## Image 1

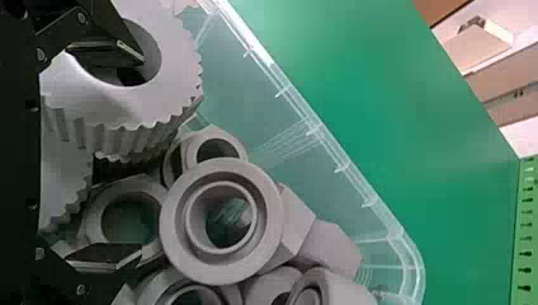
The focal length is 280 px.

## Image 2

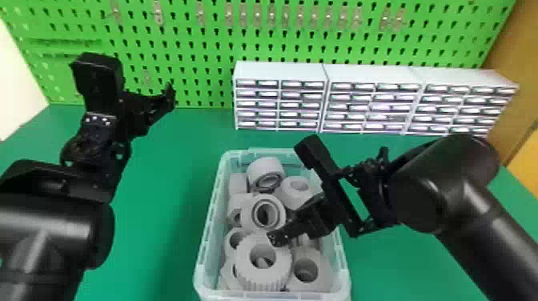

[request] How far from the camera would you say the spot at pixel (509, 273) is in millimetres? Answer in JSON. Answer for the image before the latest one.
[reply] {"value_mm": 665}
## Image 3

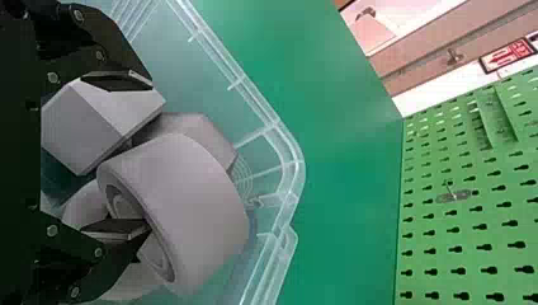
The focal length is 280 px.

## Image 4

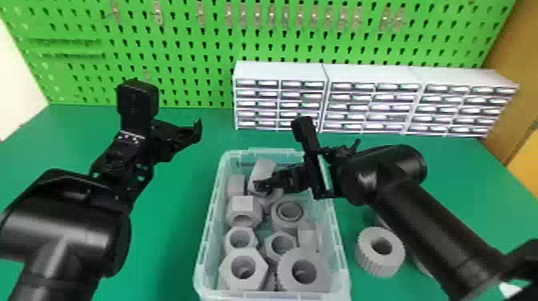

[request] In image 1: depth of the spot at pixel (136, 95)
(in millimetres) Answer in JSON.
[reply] {"value_mm": 162}
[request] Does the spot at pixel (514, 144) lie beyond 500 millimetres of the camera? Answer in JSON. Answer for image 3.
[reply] {"value": true}
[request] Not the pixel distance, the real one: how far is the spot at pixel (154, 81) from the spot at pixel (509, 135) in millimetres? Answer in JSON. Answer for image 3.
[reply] {"value_mm": 844}
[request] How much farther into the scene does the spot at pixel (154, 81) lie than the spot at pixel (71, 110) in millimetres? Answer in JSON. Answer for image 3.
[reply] {"value_mm": 72}
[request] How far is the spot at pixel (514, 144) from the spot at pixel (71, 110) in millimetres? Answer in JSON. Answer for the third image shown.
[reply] {"value_mm": 881}
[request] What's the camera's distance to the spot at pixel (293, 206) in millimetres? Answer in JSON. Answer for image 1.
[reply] {"value_mm": 278}
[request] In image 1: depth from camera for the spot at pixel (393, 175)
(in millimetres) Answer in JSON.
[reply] {"value_mm": 552}
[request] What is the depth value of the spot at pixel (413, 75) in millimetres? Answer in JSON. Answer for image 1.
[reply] {"value_mm": 726}
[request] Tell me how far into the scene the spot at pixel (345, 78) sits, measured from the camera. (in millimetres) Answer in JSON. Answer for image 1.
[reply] {"value_mm": 558}
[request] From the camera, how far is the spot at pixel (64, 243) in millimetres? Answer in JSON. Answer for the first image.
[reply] {"value_mm": 189}
